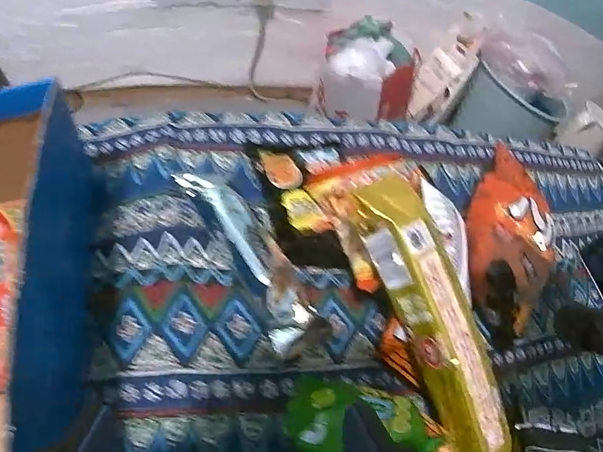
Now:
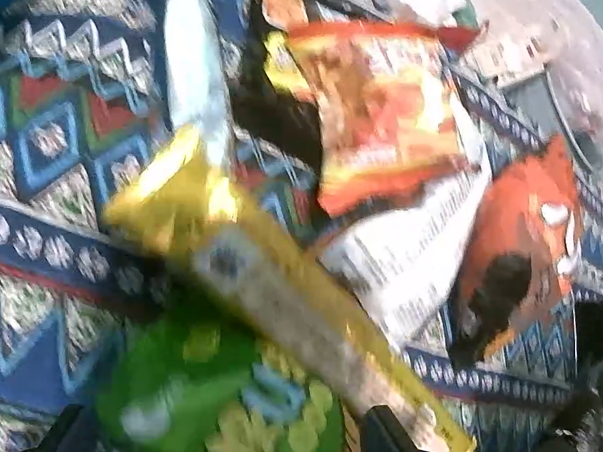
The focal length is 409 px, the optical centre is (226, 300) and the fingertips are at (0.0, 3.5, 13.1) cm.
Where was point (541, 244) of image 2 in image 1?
[514, 239]
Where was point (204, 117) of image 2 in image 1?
[277, 271]
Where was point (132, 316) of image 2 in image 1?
[278, 410]
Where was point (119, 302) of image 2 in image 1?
[267, 404]
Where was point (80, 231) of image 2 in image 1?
[227, 372]
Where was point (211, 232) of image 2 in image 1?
[307, 342]
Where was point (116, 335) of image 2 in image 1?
[273, 424]
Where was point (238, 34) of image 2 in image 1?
[258, 198]
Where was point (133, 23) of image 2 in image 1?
[192, 222]
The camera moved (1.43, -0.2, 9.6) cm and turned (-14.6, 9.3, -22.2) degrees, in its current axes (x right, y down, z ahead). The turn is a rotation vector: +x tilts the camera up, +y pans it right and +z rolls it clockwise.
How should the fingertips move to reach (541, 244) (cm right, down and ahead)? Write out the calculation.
Match in image 1: (514, 239)
Lens distortion: too large to triangulate
Depth by eye ≈ 17.4 cm
Right of the camera ≈ 17.3 cm
Down from the camera ≈ -3.1 cm
Offset = (right, down, depth) − fingertips = (17.3, -3.1, 17.4) − (0.0, 3.5, 13.1) = (17.3, -6.6, 4.3) cm
Between the fingers? no
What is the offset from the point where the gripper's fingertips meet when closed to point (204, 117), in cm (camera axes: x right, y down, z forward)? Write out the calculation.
Match in image 1: (277, 271)
Lens distortion: too large to triangulate
Depth by eye ≈ 15.5 cm
Right of the camera ≈ -0.9 cm
Down from the camera ≈ -7.4 cm
Offset = (right, down, depth) − fingertips = (-0.9, -7.4, 15.5) − (0.0, 3.5, 13.1) = (-0.9, -10.9, 2.4) cm
Between the fingers? no
